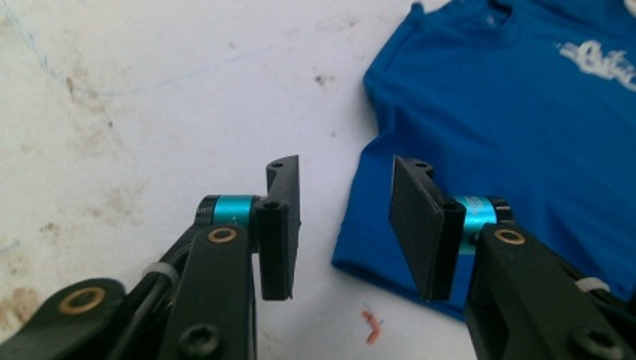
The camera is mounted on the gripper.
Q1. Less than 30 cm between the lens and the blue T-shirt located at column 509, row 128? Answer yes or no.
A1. yes

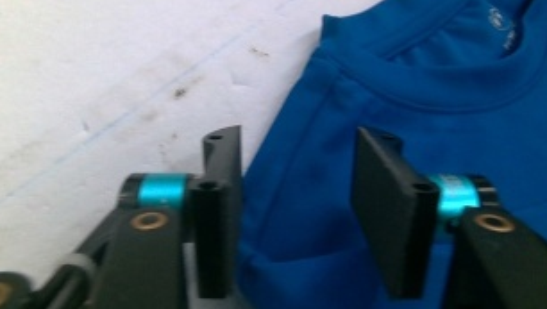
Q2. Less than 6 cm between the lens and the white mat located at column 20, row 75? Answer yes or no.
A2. no

